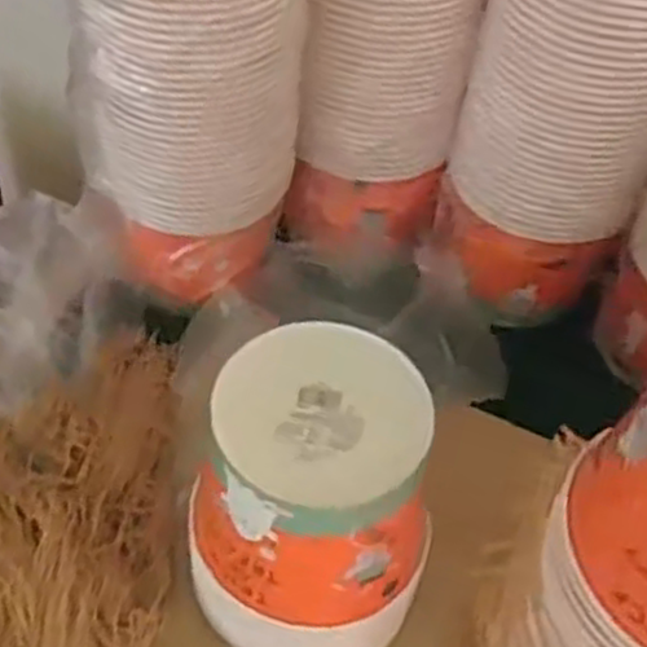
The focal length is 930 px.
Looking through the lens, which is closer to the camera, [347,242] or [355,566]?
[355,566]

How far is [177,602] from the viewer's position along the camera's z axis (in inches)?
26.84

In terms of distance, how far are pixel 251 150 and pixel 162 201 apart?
0.082 meters

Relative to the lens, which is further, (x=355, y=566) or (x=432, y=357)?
(x=432, y=357)

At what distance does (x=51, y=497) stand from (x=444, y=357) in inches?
13.08

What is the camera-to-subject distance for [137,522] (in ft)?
2.301

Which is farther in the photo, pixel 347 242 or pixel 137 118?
pixel 347 242

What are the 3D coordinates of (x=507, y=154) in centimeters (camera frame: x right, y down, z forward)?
(14.0, -12.9, 72.1)

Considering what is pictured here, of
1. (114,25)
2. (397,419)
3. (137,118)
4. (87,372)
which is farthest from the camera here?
(87,372)

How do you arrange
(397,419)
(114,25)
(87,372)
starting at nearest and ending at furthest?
(397,419) → (114,25) → (87,372)

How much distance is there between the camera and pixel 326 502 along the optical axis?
19.98 inches

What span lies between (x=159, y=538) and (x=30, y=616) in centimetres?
12.0

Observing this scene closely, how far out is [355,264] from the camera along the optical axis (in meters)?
0.850

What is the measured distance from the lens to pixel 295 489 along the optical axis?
1.670 feet

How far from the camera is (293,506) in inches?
19.86

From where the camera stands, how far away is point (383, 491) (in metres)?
0.513

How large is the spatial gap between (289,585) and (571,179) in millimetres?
374

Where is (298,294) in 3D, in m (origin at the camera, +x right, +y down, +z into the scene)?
(-0.025, -0.028, 0.884)

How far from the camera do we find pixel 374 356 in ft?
1.860

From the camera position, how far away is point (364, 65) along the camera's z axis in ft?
2.352

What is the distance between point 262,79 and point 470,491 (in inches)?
14.20

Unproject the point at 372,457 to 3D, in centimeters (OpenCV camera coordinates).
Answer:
(2.7, 7.6, 52.7)

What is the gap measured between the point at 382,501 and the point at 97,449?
0.281 metres
